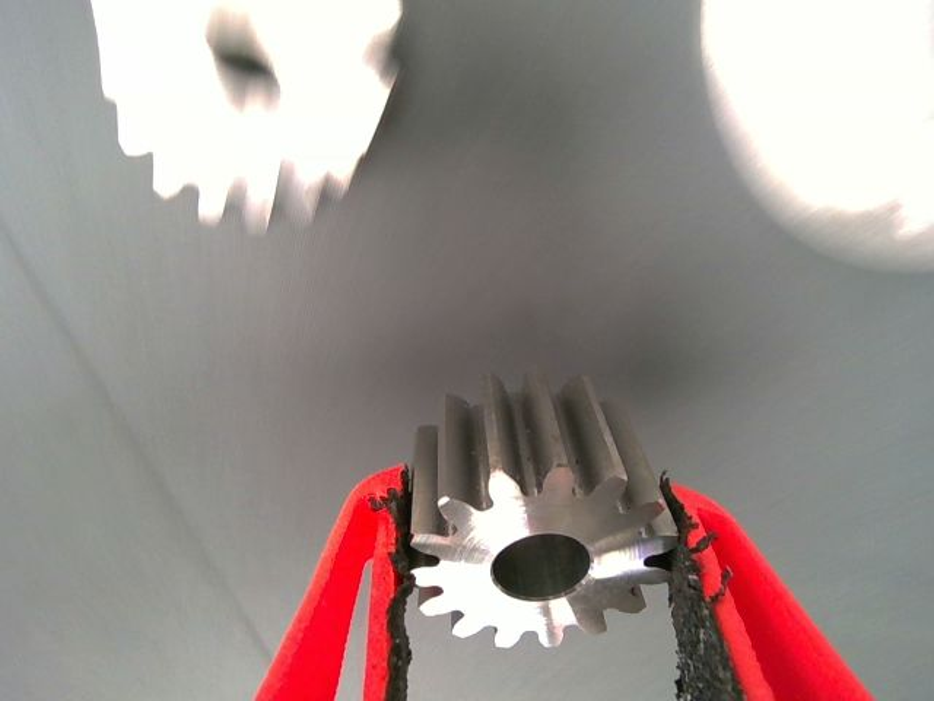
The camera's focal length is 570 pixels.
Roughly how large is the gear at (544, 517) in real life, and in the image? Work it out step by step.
Real size ≈ 4.4 cm
Opposite edges: (544, 378), (544, 644)
Apparent size = 644 - 378 = 266 px
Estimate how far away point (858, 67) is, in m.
0.130
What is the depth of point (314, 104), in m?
0.112
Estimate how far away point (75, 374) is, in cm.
15.9
